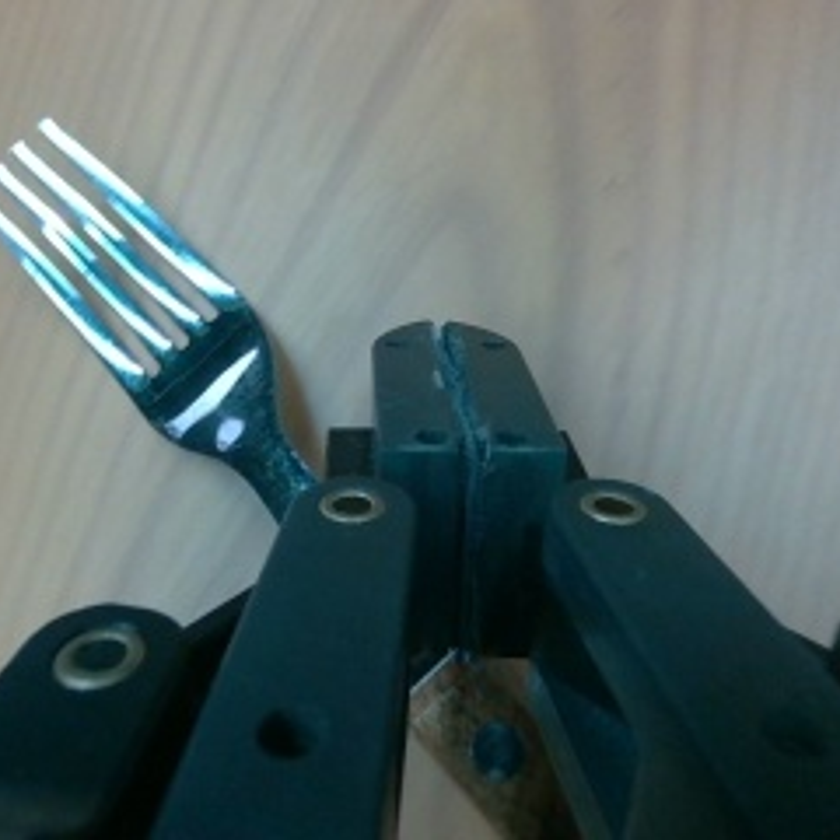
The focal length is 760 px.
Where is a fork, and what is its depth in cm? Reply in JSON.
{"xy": [190, 365], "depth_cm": 12.4}
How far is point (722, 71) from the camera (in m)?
0.115
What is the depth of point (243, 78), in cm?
13.4
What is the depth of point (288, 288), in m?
0.124
